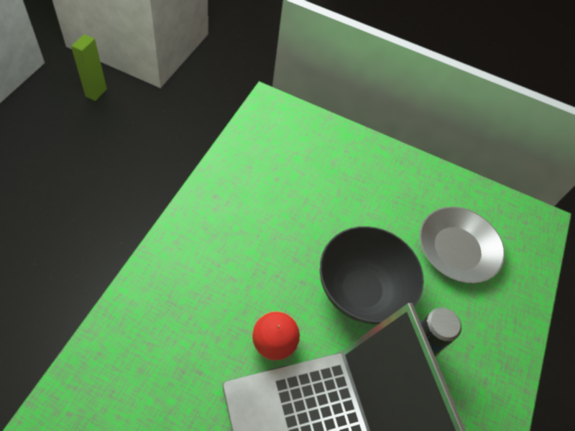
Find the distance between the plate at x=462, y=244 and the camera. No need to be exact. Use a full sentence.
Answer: Looking through the camera, the plate at x=462, y=244 is about 41 in away.
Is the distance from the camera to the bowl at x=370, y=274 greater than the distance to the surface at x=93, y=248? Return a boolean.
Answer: False
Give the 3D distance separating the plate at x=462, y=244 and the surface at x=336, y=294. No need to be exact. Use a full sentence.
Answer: Measured in 3D, the distance from the plate at x=462, y=244 to the surface at x=336, y=294 is 11 in.
